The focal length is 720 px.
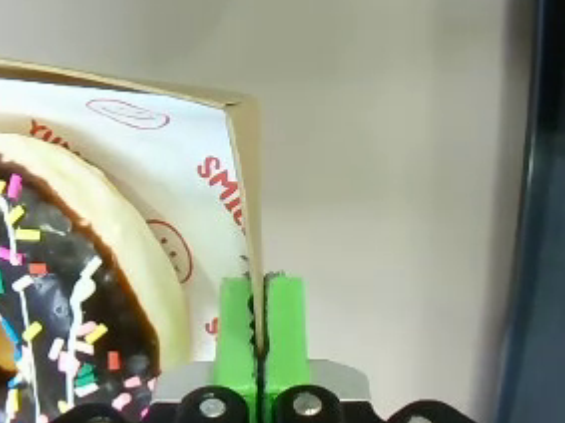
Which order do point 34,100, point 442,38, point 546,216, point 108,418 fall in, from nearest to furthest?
1. point 108,418
2. point 34,100
3. point 442,38
4. point 546,216

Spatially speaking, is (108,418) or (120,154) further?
(120,154)

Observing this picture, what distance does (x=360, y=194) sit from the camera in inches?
13.14

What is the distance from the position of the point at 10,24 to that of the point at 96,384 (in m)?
0.23

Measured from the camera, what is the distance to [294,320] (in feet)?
0.43

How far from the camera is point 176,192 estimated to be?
0.15 metres

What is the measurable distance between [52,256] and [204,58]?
0.610 ft

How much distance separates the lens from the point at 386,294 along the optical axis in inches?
14.14

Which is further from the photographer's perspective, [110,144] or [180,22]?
[180,22]

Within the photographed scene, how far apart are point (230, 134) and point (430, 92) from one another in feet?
0.60

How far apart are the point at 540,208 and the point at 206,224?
21.4 centimetres

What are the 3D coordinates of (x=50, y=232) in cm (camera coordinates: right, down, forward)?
(-4.7, 0.5, 14.3)

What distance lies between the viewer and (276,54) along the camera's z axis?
1.005 ft

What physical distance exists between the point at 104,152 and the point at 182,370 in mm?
49

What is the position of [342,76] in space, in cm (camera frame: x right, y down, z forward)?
(2.6, -5.7, 30.7)

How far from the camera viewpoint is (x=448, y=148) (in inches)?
12.39

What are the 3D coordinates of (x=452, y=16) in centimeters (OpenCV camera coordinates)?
(7.1, -7.9, 28.5)

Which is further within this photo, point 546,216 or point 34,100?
point 546,216

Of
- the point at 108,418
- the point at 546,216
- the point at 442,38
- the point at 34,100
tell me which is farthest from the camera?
the point at 546,216

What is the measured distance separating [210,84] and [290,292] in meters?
0.20

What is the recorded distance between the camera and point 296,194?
339 millimetres

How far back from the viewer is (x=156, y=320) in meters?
0.15

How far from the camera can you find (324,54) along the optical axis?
0.994ft
